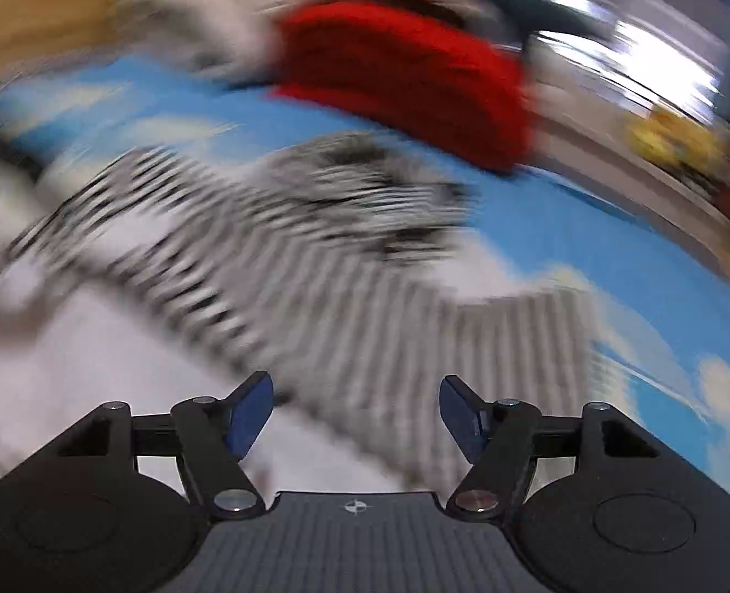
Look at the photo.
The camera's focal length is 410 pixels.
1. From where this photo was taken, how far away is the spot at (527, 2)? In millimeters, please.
about 723 millimeters
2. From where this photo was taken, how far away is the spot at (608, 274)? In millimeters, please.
about 550 millimeters
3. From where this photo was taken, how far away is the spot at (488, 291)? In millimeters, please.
about 363 millimeters
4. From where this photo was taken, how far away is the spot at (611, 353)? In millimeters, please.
about 383 millimeters
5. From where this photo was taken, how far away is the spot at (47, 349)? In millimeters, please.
about 205 millimeters
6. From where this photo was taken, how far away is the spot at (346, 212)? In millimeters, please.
about 388 millimeters
